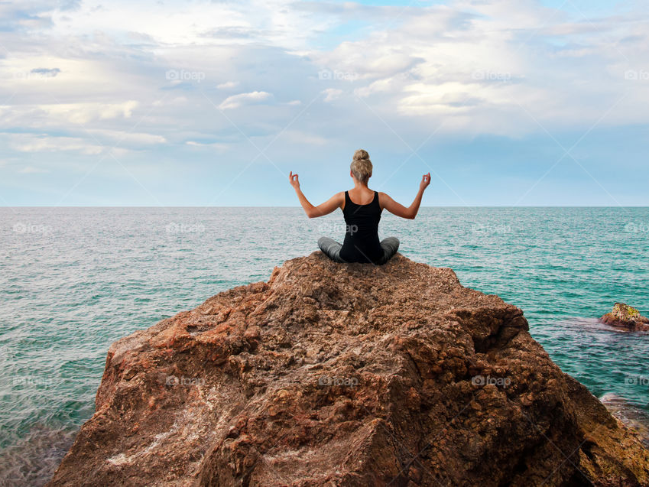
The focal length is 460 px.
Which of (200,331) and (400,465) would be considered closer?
(400,465)

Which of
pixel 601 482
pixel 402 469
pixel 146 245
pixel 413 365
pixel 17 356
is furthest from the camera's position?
pixel 146 245

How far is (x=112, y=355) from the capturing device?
24.9 feet

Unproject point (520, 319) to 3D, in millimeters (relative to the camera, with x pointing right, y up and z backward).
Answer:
(3155, -1218, -7453)

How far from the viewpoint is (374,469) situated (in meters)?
4.45

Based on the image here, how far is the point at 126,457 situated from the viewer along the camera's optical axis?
5.52m

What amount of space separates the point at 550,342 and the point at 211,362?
14.1 m

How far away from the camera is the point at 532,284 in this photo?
28.3 m

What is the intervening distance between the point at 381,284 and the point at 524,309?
1593cm

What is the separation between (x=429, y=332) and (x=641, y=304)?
2163 centimetres

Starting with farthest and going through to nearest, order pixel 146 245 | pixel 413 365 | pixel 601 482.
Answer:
pixel 146 245 → pixel 601 482 → pixel 413 365

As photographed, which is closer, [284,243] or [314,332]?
[314,332]

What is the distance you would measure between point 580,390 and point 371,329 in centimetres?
443

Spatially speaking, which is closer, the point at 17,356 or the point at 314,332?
the point at 314,332

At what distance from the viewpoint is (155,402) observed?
6.18 m

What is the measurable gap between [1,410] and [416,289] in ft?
35.8

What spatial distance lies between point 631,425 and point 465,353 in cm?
736

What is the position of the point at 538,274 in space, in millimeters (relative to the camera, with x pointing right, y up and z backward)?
(14776, -2175, -32037)

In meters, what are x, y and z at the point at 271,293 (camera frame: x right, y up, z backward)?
(-0.93, -0.88, -8.18)

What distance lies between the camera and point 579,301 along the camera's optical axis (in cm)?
2314

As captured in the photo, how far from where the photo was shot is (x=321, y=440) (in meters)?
4.87

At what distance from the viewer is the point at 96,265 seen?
36641 mm

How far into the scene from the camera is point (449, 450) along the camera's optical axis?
16.9 ft
